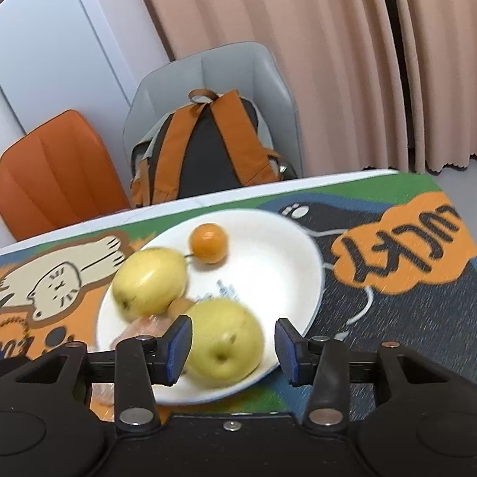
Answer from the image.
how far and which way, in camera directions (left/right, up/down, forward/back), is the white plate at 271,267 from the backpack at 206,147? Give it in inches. right 3.6 inches, down 9.1 inches, back 14.4 inches
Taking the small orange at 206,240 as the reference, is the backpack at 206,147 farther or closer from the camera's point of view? farther
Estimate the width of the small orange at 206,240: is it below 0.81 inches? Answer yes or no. no
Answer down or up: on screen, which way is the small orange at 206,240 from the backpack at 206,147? down
